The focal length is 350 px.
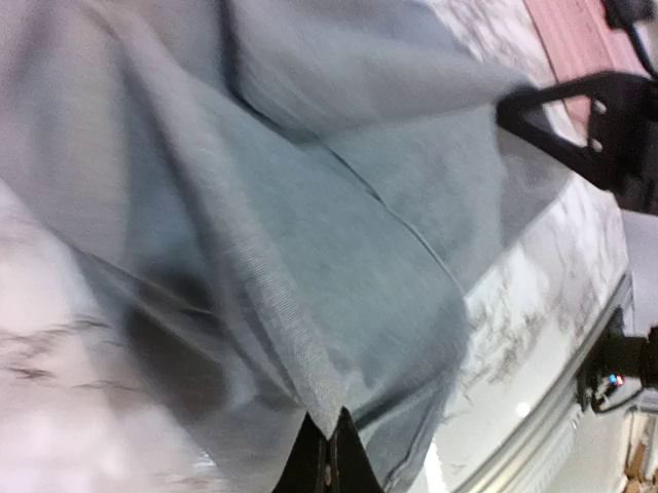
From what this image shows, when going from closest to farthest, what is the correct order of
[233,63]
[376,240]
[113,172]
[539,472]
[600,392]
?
[113,172]
[233,63]
[376,240]
[539,472]
[600,392]

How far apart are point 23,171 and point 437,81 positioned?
22.4 centimetres

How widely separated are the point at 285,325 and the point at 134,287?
0.204 ft

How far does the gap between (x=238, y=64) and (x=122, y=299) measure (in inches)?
4.47

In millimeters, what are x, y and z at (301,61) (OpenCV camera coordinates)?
(-12, -85, 152)

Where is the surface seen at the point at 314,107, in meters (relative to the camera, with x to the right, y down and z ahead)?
(-0.006, -0.064, 0.160)

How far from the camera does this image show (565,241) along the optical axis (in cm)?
29.5

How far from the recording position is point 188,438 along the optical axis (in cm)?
12.7

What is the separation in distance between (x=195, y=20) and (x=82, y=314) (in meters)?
0.14

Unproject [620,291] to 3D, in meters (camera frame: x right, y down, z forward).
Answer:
(0.456, 0.078, 0.407)

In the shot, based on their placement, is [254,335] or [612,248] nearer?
[254,335]

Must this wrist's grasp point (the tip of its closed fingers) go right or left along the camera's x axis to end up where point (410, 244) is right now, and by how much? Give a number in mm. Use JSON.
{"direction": "right", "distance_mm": 45}

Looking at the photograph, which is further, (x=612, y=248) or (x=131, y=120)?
(x=612, y=248)

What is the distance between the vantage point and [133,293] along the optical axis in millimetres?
123

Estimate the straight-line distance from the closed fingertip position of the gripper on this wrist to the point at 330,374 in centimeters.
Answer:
5.4

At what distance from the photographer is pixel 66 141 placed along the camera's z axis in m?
0.11

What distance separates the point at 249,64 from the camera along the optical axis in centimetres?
14.4

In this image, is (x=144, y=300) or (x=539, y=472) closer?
(x=144, y=300)

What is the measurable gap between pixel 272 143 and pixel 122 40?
87 mm

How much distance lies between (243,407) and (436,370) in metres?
0.11

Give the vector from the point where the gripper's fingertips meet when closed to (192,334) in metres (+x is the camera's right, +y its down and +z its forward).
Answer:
(-0.054, -0.015, 0.038)

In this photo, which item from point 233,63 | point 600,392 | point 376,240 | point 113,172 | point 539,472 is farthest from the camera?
point 600,392

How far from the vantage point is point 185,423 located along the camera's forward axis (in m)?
0.13

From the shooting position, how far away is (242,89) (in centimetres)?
14.6

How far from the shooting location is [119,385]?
11.8 cm

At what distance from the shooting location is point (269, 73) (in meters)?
0.15

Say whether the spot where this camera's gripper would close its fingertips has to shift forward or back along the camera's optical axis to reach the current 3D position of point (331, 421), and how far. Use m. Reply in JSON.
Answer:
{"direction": "back", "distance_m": 0.017}
